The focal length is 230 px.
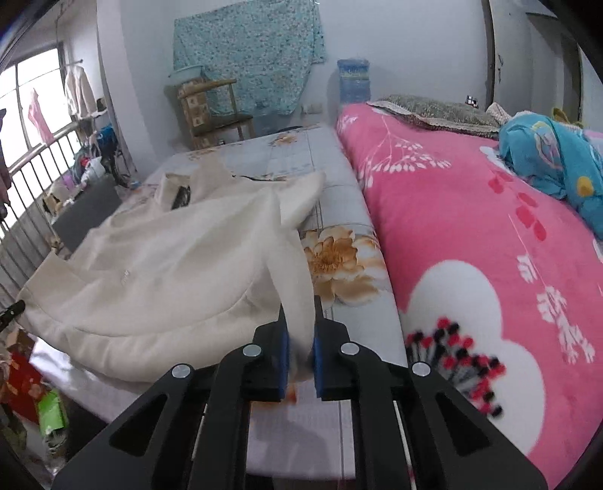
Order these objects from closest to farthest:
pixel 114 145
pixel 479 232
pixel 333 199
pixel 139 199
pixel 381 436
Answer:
pixel 381 436 < pixel 479 232 < pixel 333 199 < pixel 139 199 < pixel 114 145

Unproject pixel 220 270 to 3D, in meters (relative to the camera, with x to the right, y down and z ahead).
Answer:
(-0.079, 0.021, 0.227)

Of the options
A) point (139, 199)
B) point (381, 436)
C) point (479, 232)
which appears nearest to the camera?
point (381, 436)

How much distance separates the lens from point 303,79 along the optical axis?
5.054 ft

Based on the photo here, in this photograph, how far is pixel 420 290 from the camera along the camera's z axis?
7.49 inches

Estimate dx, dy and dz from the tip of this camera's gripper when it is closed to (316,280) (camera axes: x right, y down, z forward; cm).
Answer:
(1.7, -0.6, 9.8)

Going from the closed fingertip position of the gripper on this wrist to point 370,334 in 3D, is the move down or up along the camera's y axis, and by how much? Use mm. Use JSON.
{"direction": "down", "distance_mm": 32}

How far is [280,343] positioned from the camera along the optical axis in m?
0.08

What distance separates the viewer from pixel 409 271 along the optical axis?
212mm

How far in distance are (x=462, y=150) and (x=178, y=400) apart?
2.026ft

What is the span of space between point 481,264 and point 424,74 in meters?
2.13

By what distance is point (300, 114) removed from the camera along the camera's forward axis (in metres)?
1.77

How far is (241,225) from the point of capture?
26.4 centimetres

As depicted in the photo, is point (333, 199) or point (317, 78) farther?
point (317, 78)

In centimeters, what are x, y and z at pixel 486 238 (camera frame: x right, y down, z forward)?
(21.4, -1.3, 20.0)

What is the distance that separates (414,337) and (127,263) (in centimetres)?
36.0

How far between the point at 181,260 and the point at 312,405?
7.85 inches

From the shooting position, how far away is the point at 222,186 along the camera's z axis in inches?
15.02

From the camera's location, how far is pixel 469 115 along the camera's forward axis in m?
0.52

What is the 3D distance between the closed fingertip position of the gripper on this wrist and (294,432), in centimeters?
9.6

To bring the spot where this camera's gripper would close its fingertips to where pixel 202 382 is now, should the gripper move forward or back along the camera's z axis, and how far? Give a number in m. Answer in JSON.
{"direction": "back", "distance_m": 0.066}

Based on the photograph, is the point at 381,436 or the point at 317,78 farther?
the point at 317,78

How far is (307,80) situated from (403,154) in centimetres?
171.4

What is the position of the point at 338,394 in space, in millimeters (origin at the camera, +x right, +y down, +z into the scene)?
(13, 46, 63)

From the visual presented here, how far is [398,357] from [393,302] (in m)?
0.06

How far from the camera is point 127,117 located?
3.973 feet

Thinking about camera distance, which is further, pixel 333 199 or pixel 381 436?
pixel 333 199
